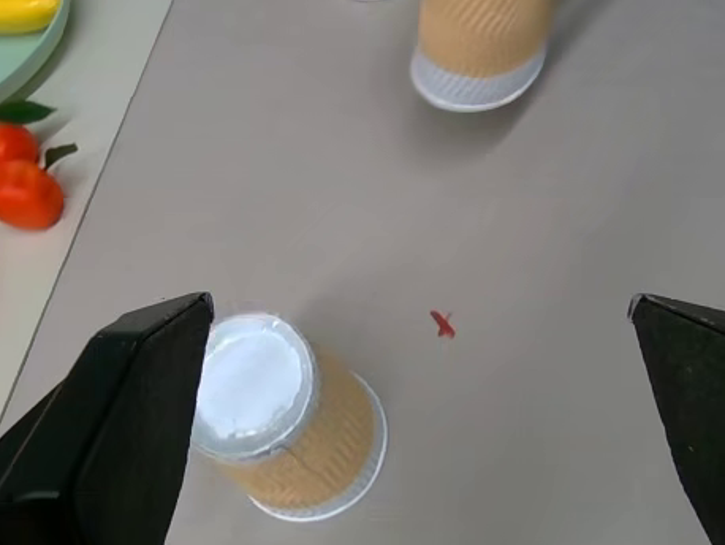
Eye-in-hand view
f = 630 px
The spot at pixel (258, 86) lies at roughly three hundred ninety-three millimetres from the camera.
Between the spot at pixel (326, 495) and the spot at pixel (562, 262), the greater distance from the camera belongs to the spot at pixel (562, 262).
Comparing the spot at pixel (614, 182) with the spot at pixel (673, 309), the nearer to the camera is the spot at pixel (673, 309).
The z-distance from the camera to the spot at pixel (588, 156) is three hundred twenty-one millimetres.
